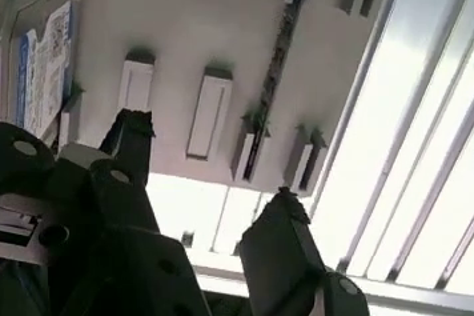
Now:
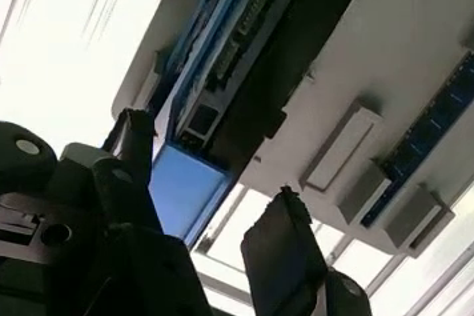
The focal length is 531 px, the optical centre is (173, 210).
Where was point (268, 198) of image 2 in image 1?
[169, 175]
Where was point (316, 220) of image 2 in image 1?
[221, 184]
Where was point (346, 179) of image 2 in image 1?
[226, 141]
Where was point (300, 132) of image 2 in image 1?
[167, 112]
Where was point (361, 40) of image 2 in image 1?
[185, 17]
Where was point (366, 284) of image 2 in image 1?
hidden
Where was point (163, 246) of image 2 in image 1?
on the gripper
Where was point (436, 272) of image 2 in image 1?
[356, 203]
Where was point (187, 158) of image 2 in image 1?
out of view
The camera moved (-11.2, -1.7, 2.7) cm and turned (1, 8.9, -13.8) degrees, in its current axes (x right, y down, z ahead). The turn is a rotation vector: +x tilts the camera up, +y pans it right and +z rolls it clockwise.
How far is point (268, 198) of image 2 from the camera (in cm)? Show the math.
Match in image 1: (169, 175)
Lens distortion: small
Corrected for the turn = (169, 175) rotated by (-1, -8.9, 13.8) degrees = (94, 174)
Shift in x = 94 - 268 = -174 px
Pixels from centre = 94 - 173 = -79 px
Depth = (focal length · move right - pixels from centre · move ahead) / shift = (531 · (-11.2) - (-79) · 2.7) / (-174) = (-5947.2 - (-213.3)) / (-174) = -5733.9 / (-174) = 33.0 cm
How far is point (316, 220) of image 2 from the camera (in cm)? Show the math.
Match in image 1: (221, 184)
Lens distortion: small
Corrected for the turn = (221, 184) rotated by (-1, -8.9, 13.8) degrees = (143, 196)
Shift in x = 143 - 316 = -173 px
Pixels from centre = 143 - 173 = -30 px
Depth = (focal length · move right - pixels from centre · move ahead) / shift = (531 · (-11.2) - (-30) · 2.7) / (-173) = (-5947.2 - (-81)) / (-173) = -5866.2 / (-173) = 33.9 cm
